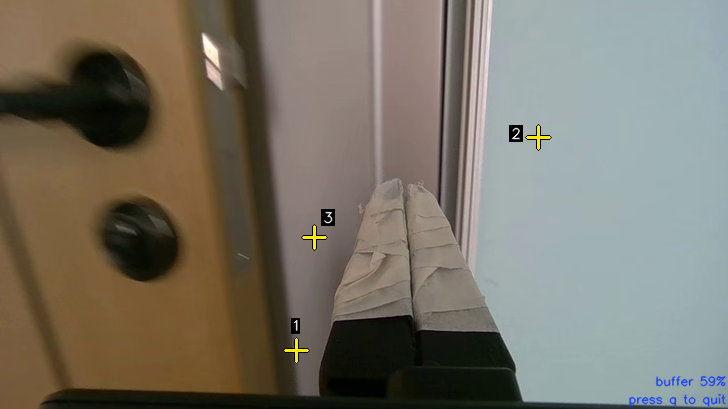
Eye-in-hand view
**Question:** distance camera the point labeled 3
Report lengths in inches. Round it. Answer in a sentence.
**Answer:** Along the camera's viewing axis, the point labeled 3 is 13 in out.

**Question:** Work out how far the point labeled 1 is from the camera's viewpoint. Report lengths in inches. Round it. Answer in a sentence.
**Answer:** The distance between the lens and the point labeled 1 is 14 in.

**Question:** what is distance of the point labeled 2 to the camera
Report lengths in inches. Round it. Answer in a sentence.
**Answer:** The estimated depth of the point labeled 2 from the camera is 12 in.

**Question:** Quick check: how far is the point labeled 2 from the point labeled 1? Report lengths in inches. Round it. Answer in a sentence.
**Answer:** In the real scene, the point labeled 2 and the point labeled 1 are separated by 12 in, point to point.

